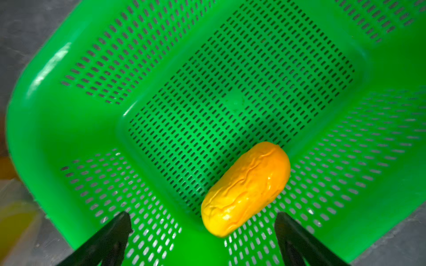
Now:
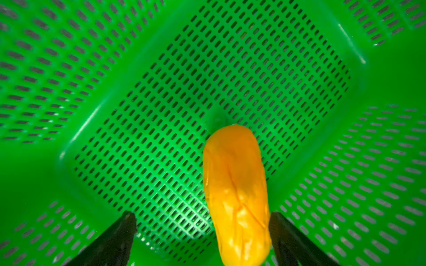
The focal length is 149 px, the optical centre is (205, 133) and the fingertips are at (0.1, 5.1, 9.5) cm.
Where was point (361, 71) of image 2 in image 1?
[364, 65]
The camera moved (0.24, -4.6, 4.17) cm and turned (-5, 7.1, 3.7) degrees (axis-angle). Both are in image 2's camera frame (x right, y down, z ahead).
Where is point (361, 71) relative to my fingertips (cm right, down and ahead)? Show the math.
In image 1: (364, 65)
Lens distortion: small
Corrected for the turn = (364, 65) rotated by (5, -7.1, -3.7) degrees = (330, 48)
Parallax in x = 330 − 361 = -31 px
Pixels from centre = 330 − 205 = 125 px
Depth = (focal length × move right − pixels from centre × move ahead) / parallax = (149 × 0.24 − 125 × 4.17) / (-31) = (35.76 − 521.25) / (-31) = -485.49 / (-31) = 15.7 cm
Right of the camera ≈ 16.5 cm
Down from the camera ≈ -6.1 cm
Offset = (right, down, depth) − fingertips = (16.5, -6.1, 15.7) − (0.1, 5.1, 9.5) = (16.4, -11.2, 6.2) cm
Would closing now pinch that exact spot? no
